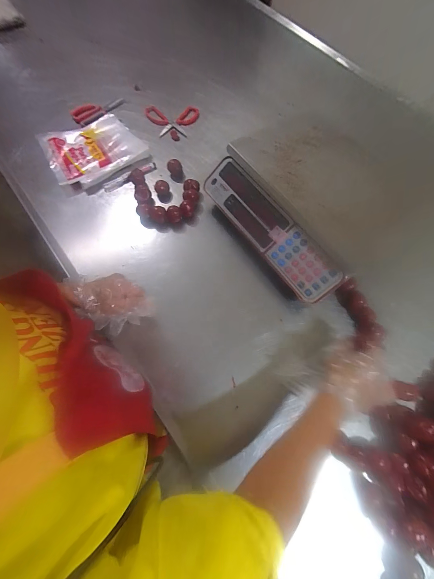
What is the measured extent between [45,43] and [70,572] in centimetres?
122.1

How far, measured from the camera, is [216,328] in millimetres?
484

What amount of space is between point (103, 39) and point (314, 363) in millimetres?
1189

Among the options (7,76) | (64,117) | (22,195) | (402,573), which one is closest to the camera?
(402,573)

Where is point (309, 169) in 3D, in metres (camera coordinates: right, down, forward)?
(0.187, -0.241, 0.490)

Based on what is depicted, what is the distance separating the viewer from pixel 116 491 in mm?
180

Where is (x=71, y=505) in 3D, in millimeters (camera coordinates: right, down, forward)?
(-92, 136, 154)

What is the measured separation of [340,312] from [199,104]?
70.3 cm

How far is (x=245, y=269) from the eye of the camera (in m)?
0.538

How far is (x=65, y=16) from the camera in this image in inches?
32.16

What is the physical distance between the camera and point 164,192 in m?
0.576

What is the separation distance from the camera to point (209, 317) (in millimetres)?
494

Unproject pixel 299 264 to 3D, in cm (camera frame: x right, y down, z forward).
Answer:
(15.6, -4.7, 46.1)

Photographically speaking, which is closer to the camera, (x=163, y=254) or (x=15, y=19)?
(x=163, y=254)

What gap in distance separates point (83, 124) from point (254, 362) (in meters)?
0.744

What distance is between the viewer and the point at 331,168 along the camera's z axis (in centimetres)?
49.0

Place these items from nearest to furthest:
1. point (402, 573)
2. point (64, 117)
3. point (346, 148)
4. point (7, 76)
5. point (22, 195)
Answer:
1. point (402, 573)
2. point (346, 148)
3. point (22, 195)
4. point (64, 117)
5. point (7, 76)

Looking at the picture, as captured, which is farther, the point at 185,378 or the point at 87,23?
the point at 87,23

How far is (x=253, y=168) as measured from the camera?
48.7 centimetres

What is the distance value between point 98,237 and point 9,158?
33.0 cm

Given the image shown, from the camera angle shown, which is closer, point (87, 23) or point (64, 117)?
point (64, 117)

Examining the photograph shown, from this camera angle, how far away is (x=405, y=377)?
0.455 metres

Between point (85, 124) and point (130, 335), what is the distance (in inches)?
23.14
